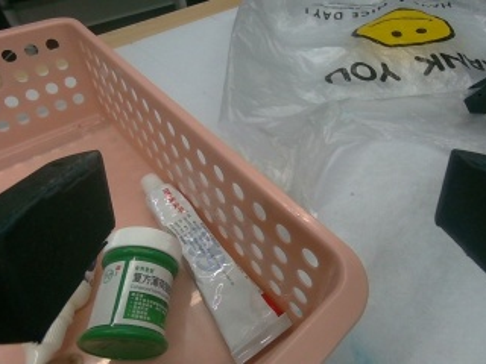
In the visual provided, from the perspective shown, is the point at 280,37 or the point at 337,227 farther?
the point at 280,37

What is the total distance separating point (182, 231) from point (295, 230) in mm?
93

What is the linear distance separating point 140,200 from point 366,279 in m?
0.174

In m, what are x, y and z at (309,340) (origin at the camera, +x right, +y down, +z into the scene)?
(0.019, 0.045, 0.092)

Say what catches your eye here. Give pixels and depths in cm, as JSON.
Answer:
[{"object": "green-capped jar", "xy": [132, 298], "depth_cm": 15.1}, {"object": "basket", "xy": [270, 221], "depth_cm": 13.8}, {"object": "tube", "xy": [212, 263], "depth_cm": 18.7}]

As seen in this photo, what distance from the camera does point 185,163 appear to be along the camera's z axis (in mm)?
190

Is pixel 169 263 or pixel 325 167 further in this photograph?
pixel 325 167

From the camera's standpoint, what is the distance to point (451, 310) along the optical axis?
0.174 metres

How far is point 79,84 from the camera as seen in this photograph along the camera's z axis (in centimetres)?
28.0

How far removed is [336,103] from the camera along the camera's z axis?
30.1 cm

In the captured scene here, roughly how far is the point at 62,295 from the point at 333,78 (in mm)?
314

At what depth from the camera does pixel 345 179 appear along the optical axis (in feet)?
0.788

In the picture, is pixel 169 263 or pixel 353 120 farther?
pixel 353 120

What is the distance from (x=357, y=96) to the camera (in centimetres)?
30.5

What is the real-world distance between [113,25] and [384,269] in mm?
1780

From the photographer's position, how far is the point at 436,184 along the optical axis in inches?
9.19

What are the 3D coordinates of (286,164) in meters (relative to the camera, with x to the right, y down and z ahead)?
(0.034, -0.013, 0.253)

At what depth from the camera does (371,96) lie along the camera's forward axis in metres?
0.303
